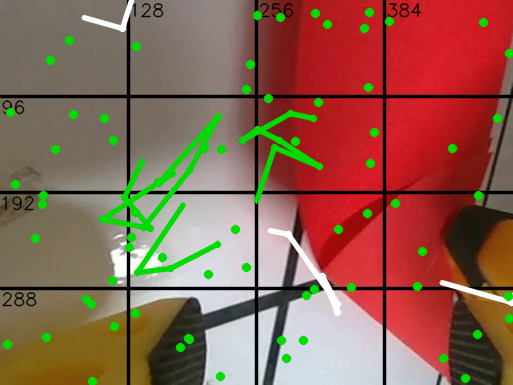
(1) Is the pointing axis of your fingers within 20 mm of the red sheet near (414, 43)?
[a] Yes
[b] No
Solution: b
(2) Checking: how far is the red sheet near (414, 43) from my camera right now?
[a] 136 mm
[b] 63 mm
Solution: a
